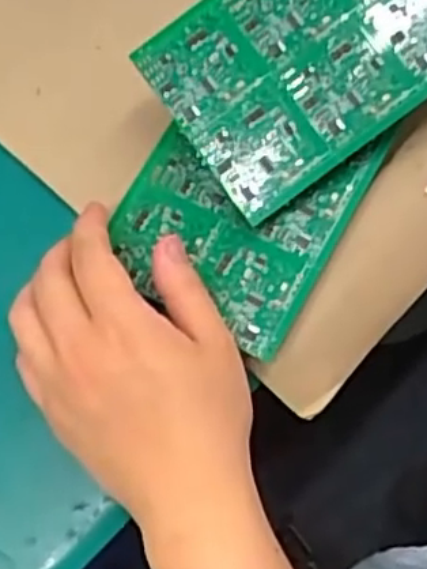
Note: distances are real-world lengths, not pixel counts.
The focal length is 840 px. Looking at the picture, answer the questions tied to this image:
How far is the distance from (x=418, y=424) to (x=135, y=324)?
269 millimetres

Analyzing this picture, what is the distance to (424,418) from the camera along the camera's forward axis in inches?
22.74

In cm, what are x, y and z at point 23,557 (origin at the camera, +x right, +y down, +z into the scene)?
(-9.6, 13.9, 44.2)

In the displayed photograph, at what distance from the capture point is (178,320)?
1.376ft

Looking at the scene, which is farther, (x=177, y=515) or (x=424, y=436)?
(x=424, y=436)

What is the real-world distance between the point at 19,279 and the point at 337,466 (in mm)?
251

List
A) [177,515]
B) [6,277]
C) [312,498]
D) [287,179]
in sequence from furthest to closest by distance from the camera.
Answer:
1. [312,498]
2. [6,277]
3. [287,179]
4. [177,515]

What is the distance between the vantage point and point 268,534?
396mm

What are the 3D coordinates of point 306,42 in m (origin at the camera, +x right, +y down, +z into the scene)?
(0.048, -0.125, 0.431)

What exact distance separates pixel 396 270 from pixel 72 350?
178mm

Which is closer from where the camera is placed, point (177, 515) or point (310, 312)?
point (177, 515)

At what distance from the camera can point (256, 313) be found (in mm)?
435

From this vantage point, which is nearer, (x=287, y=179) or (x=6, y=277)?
(x=287, y=179)

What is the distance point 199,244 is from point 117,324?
81 mm

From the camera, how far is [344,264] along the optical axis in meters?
0.444

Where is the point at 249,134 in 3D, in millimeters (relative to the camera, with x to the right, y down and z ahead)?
(19, -78, 434)

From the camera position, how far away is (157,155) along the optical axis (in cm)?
46.4

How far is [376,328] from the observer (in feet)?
1.494

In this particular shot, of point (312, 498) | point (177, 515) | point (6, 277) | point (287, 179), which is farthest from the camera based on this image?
point (312, 498)

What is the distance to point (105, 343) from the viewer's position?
39.3cm

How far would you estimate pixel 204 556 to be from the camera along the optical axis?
15.30 inches

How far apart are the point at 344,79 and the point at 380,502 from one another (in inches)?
11.44

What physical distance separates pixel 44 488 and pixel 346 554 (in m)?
0.224
